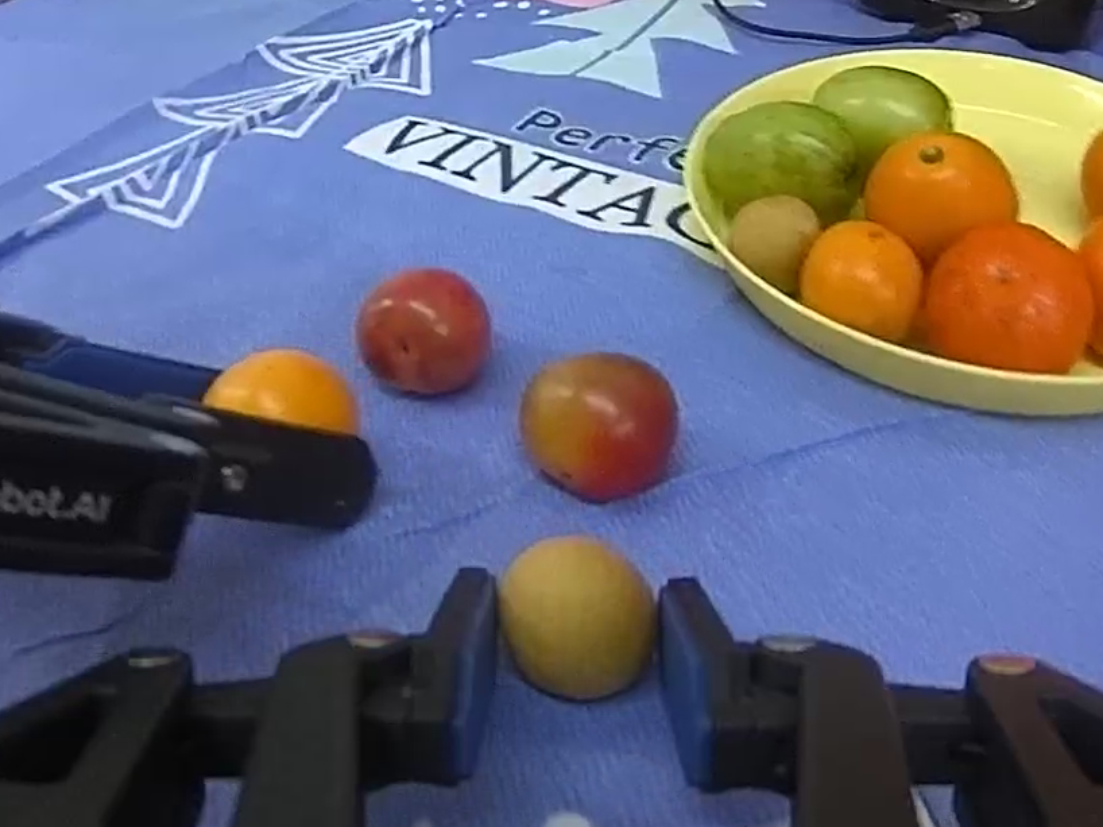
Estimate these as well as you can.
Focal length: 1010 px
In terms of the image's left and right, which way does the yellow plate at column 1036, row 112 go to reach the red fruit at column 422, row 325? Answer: left
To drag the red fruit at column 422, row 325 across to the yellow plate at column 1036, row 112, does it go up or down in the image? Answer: up
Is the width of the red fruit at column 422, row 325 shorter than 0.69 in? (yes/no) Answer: no
